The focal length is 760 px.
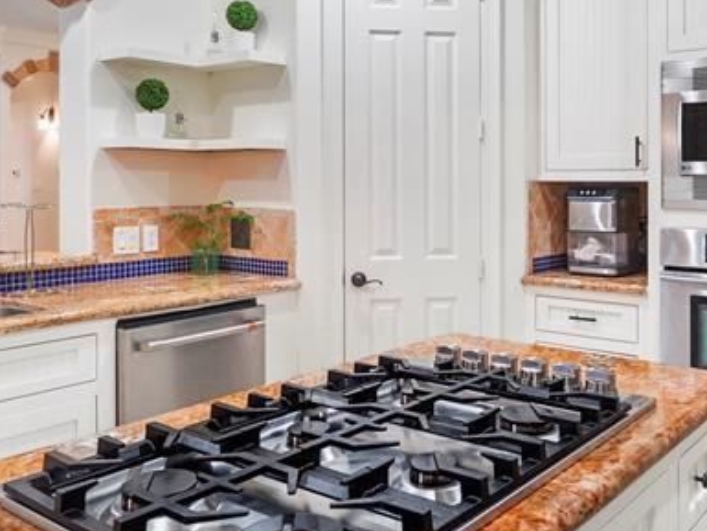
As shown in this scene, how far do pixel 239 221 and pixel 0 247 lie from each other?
4964 millimetres

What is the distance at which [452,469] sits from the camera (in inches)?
42.3

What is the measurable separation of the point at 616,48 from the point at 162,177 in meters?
2.11

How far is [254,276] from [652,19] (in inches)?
78.8

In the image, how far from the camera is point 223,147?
132 inches

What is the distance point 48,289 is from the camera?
3.19 metres

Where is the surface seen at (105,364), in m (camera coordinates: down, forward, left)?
(0.32, 2.70, 0.81)

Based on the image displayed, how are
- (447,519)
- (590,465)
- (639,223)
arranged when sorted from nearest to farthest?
1. (447,519)
2. (590,465)
3. (639,223)

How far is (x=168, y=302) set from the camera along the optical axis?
2870 mm

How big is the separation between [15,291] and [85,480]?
2.21 meters

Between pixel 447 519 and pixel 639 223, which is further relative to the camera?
pixel 639 223

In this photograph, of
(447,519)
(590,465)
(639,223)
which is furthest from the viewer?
(639,223)

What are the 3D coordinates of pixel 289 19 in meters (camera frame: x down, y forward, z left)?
(-1.08, 3.27, 0.26)

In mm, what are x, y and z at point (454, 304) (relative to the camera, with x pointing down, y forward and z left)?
(158, 3315, -463)

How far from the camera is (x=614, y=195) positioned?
128 inches

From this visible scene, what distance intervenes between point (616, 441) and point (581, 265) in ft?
7.46

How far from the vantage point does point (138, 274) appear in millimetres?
3480

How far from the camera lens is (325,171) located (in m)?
3.25

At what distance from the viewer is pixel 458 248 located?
10.8ft

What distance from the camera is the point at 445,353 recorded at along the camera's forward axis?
176 cm

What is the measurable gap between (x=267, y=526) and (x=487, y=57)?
107 inches
